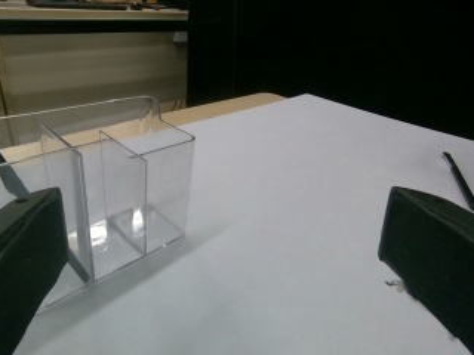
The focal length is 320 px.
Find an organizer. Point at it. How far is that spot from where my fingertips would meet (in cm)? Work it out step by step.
Where the fingertips would meet: pixel (218, 198), depth ≈ 11.4 cm
Organizer: pixel (99, 150), depth ≈ 17.1 cm
Forward = object depth - fingertip depth = 17.1 - 11.4 = 5.7 cm
Right of the fingertips ≈ -5.8 cm
Down from the fingertips ≈ -2.2 cm
Straight-line distance = sqrt(forward^2 + right^2 + down^2) = sqrt(5.7^2 + (-5.8)^2 + (-2.2)^2) = 8.4 cm
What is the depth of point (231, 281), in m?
0.225
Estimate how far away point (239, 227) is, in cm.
28.0
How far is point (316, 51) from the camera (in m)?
1.277
